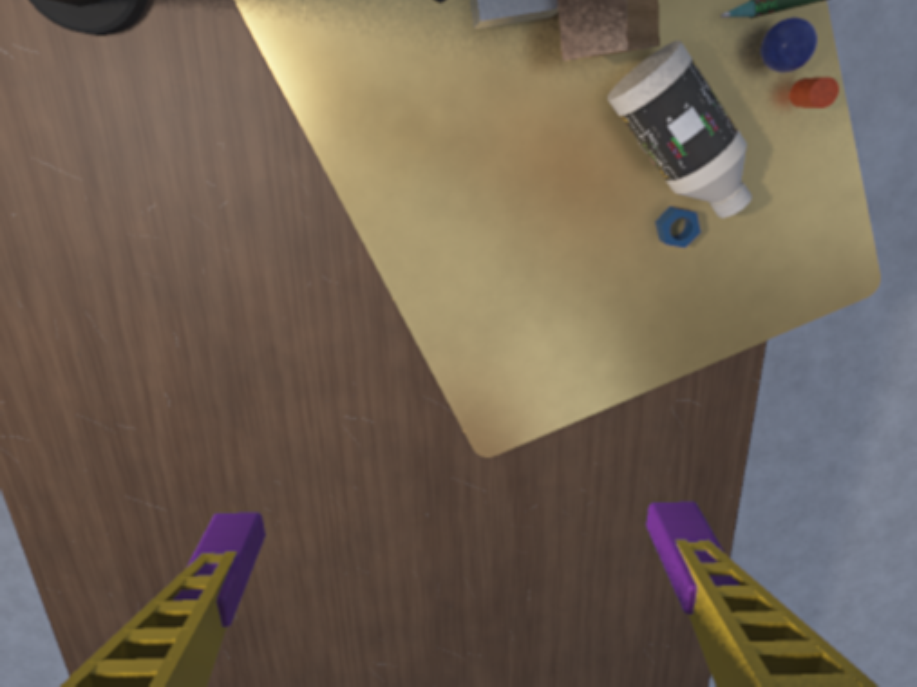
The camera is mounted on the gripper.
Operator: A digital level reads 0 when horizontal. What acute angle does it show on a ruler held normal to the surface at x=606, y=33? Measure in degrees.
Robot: approx. 57 degrees
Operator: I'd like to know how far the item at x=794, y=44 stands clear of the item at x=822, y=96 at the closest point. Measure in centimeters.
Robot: approx. 1.5 cm
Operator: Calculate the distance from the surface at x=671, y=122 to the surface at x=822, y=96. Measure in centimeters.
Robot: approx. 13.9 cm
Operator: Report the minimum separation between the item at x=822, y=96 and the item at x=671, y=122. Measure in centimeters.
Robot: approx. 6.1 cm
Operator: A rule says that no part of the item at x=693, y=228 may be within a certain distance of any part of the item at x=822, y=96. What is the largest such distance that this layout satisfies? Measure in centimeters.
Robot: approx. 11.7 cm
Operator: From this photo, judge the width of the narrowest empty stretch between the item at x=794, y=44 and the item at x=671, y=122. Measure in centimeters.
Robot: approx. 5.1 cm
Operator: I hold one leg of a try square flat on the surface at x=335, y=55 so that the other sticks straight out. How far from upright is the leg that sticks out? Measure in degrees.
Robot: approx. 0 degrees
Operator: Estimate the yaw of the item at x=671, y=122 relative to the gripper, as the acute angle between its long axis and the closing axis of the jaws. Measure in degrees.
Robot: approx. 50 degrees
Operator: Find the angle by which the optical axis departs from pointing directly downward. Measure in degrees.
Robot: approx. 22 degrees
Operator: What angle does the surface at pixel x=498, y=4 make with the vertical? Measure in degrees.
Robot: approx. 90 degrees
